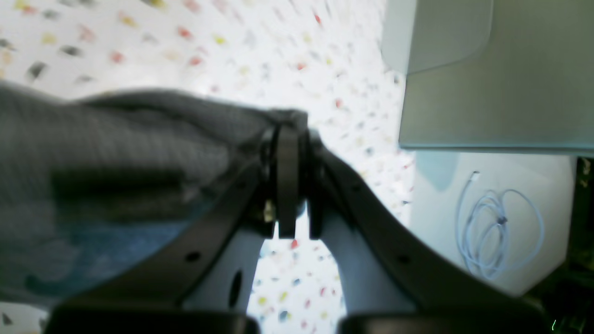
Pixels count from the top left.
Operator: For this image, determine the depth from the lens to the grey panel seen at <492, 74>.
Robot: Approximately 27.2 cm.
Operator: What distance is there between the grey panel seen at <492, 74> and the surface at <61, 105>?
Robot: About 38.5 cm apart.
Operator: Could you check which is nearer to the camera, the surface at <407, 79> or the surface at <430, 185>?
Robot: That's the surface at <407, 79>.
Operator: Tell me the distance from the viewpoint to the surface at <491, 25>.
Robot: 27.8 cm from the camera.
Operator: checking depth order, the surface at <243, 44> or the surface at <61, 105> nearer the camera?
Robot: Should be the surface at <61, 105>.
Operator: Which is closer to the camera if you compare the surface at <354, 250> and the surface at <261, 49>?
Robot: The surface at <354, 250>, by the look of it.
